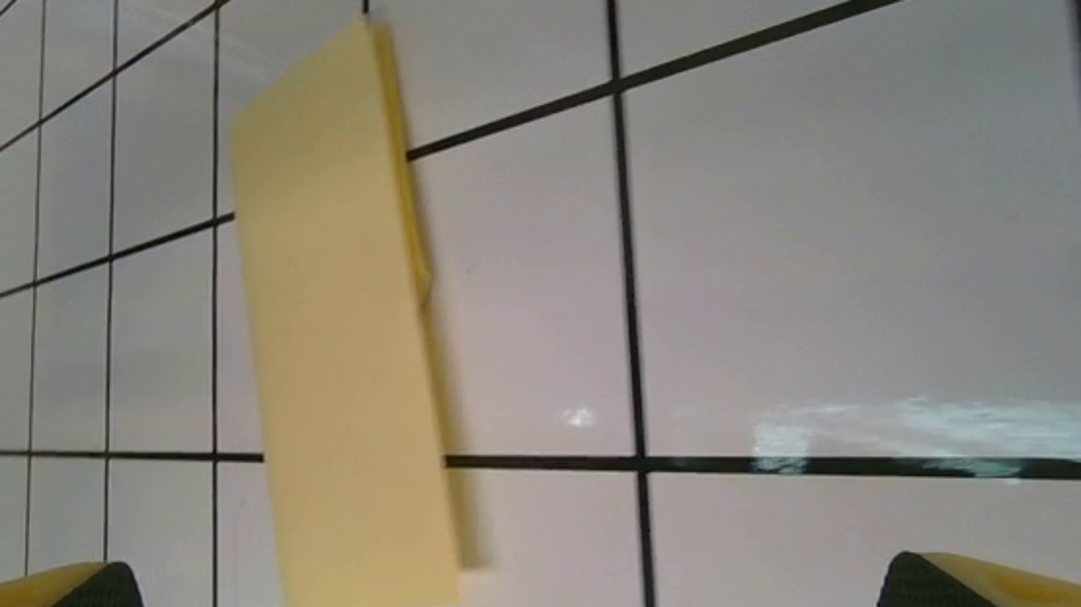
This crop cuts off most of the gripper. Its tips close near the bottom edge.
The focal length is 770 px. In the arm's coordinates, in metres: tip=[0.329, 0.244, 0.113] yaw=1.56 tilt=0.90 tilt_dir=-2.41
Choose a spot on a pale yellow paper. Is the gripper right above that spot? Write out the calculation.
Pale yellow paper: at (348, 408)
Spot straight below the gripper: (805, 518)
Error right in the picture ≈ -0.153 m
Error up in the picture ≈ 0.029 m
Picture right, in the arm's axes = (cos(yaw), sin(yaw)) = (cos(1.56), sin(1.56)) = (0.011, 1.000)
Picture up, in the arm's axes = (-sin(yaw), cos(yaw)) = (-1.000, 0.011)
Move = error right · picture right + error up · picture up = -0.153 · (0.011, 1.000) + 0.029 · (-1.000, 0.011) = (-0.031, -0.153) m
Goal = tip + move = (0.329, 0.244) + (-0.031, -0.153) = (0.298, 0.091) m
Distance to move = √((-0.031)² + (-0.153)²) = 0.156 m
Lined up (within 0.02 m)? 0.156 ≥ 0.02, so no
